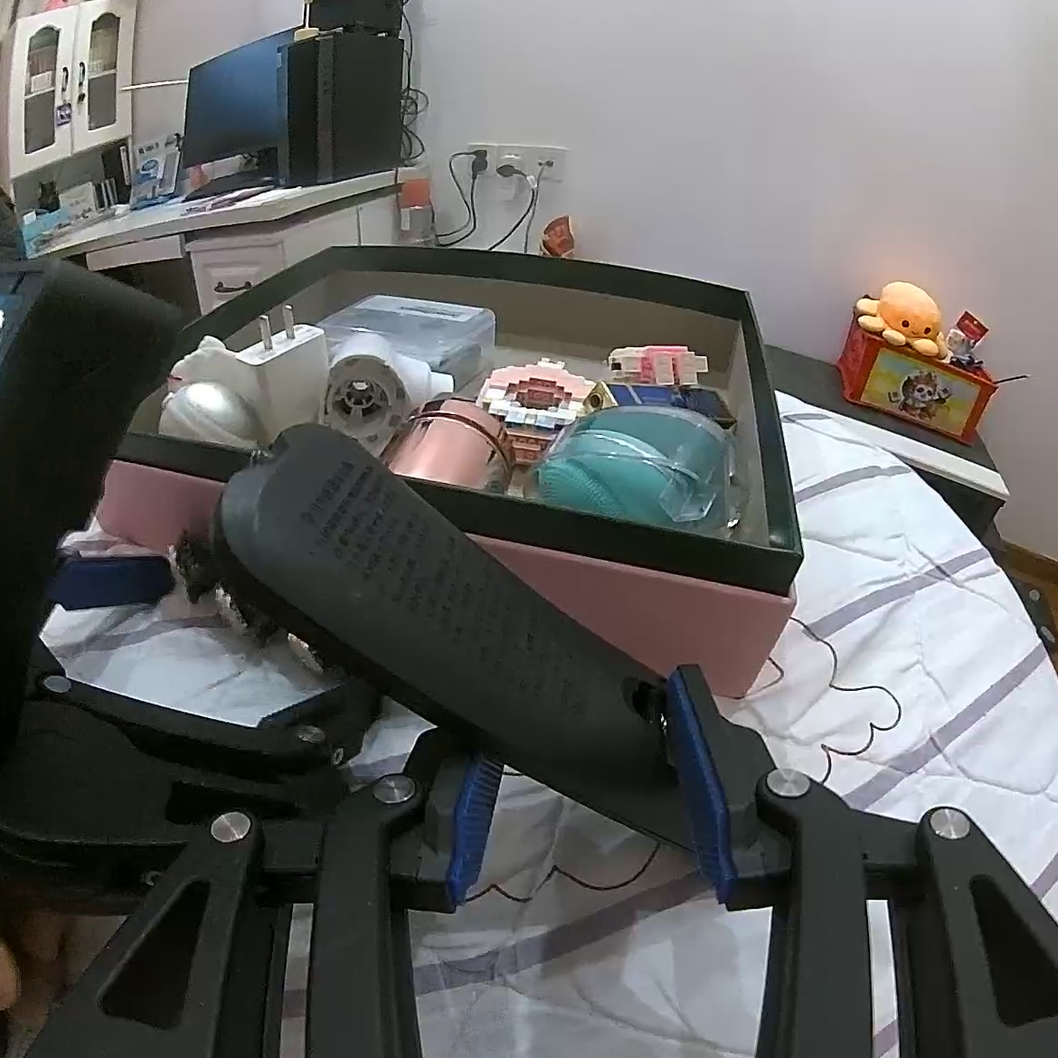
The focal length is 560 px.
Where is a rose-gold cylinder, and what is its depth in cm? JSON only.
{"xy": [451, 441], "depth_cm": 17.5}
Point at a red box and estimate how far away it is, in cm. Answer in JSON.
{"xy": [903, 383], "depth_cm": 98.1}
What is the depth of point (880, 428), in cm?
98.5
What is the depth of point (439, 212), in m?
1.21
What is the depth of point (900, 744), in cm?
15.1
